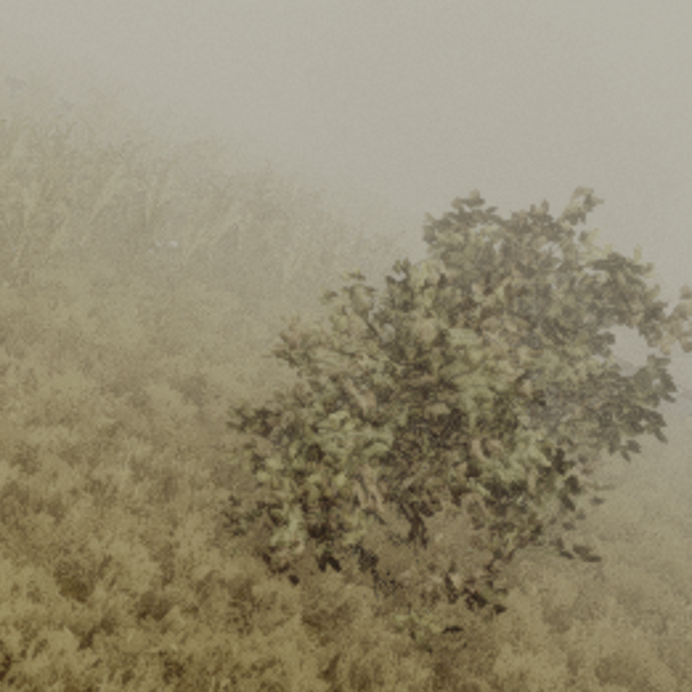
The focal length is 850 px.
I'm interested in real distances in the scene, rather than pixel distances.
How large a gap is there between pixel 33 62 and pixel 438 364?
3329cm

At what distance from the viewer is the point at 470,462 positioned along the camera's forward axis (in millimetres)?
7105

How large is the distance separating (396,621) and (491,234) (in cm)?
441

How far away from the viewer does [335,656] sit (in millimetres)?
6323

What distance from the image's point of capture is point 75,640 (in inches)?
190

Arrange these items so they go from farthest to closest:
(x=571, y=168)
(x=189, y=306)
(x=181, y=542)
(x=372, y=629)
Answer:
(x=571, y=168), (x=189, y=306), (x=372, y=629), (x=181, y=542)

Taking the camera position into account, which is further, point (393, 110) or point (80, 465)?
point (393, 110)

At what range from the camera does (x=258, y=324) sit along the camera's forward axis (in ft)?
45.7

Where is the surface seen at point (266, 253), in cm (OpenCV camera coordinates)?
(-163, -182, 1630)

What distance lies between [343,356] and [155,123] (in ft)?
104

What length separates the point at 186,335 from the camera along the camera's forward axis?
10.2 metres

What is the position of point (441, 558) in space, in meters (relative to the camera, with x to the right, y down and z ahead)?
(0.80, 1.91, 8.00)

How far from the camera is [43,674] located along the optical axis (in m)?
4.40

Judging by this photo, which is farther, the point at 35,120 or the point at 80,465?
the point at 35,120

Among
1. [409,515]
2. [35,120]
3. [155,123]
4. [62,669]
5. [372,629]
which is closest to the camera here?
[62,669]

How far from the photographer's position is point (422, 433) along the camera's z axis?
6844mm

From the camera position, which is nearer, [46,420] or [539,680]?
[539,680]

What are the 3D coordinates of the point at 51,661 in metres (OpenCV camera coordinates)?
(-1.63, 1.73, 4.53)

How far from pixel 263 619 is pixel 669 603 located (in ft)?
18.1

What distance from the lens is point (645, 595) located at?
9.79 meters
